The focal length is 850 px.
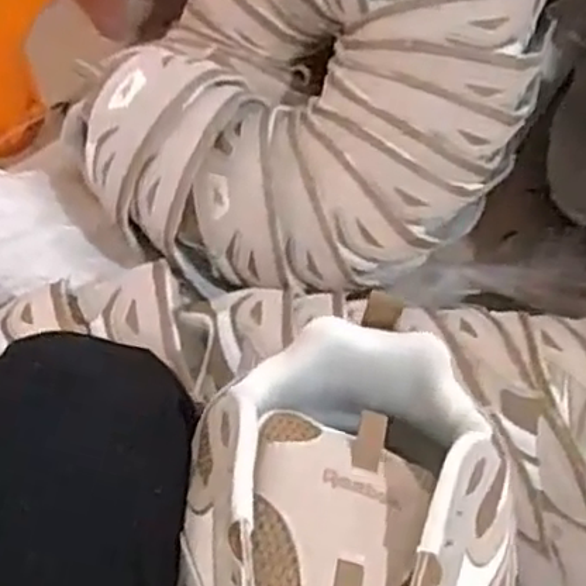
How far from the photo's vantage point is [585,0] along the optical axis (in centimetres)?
92.2

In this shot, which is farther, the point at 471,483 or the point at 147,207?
the point at 147,207

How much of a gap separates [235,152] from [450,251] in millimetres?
276

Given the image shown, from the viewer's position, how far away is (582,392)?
2.093 feet

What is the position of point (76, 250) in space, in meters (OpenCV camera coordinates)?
(-0.184, -0.036, 0.715)

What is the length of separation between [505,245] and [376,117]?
0.747 ft

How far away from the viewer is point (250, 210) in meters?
0.676

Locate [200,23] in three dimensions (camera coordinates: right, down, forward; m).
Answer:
(-0.090, -0.257, 0.828)

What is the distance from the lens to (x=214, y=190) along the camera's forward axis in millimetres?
681

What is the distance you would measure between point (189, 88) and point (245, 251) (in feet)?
0.438

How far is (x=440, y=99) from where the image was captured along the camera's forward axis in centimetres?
67.8

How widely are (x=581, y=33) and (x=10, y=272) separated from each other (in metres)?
0.635

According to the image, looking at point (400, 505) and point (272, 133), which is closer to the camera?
point (400, 505)

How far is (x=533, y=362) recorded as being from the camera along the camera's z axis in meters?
0.634

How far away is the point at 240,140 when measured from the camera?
27.03 inches

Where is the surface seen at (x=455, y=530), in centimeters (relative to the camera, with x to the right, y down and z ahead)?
(5.8, 8.6, 30.8)

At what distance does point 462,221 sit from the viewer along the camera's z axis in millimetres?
772

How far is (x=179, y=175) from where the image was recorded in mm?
653

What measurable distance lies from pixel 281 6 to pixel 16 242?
31.8cm

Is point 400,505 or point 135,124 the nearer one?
point 400,505

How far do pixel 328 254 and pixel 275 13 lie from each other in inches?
9.79
